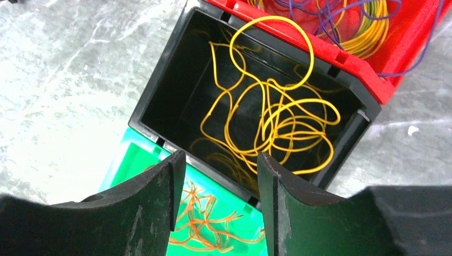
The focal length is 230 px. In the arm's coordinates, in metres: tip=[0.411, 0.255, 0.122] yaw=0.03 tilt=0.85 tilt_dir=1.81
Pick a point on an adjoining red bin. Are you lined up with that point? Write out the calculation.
Adjoining red bin: pixel (411, 23)
Spot straight below the gripper: (247, 139)
Offset right in the image ~ 0.134 m
Offset up in the image ~ 0.096 m
Image right, in the arm's axes = (cos(yaw), sin(yaw)) = (cos(0.03), sin(0.03)) = (1.000, 0.030)
Image up, in the arm's axes = (-sin(yaw), cos(yaw)) = (-0.030, 1.000)
Move = offset right * image right + offset up * image up = 0.134 * (1.000, 0.030) + 0.096 * (-0.030, 1.000) = (0.131, 0.100) m
New position = tip + move = (0.411, 0.255) + (0.131, 0.100) = (0.542, 0.355) m
Length of the move = sqrt(0.131**2 + 0.100**2) = 0.165 m
Lined up (within 0.02 m)? 0.165 >= 0.02, so no
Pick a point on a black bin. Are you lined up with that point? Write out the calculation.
Black bin: pixel (181, 93)
Spot straight below the gripper: (247, 139)
Offset right in the image ~ -0.065 m
Offset up in the image ~ 0.049 m
Image right, in the arm's axes = (cos(yaw), sin(yaw)) = (cos(0.03), sin(0.03)) = (1.000, 0.030)
Image up, in the arm's axes = (-sin(yaw), cos(yaw)) = (-0.030, 1.000)
Move = offset right * image right + offset up * image up = -0.065 * (1.000, 0.030) + 0.049 * (-0.030, 1.000) = (-0.066, 0.047) m
New position = tip + move = (0.411, 0.255) + (-0.066, 0.047) = (0.345, 0.302) m
Length of the move = sqrt((-0.066)**2 + 0.047**2) = 0.081 m
Lined up (within 0.02 m)? 0.081 >= 0.02, so no
